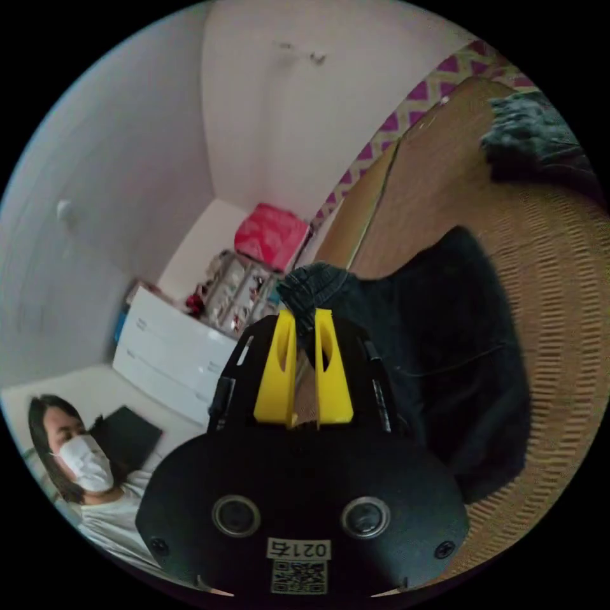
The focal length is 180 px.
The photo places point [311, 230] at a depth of 2.7 metres.
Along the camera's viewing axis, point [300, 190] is 2.2 metres out.
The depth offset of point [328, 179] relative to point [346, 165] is 0.3 metres.
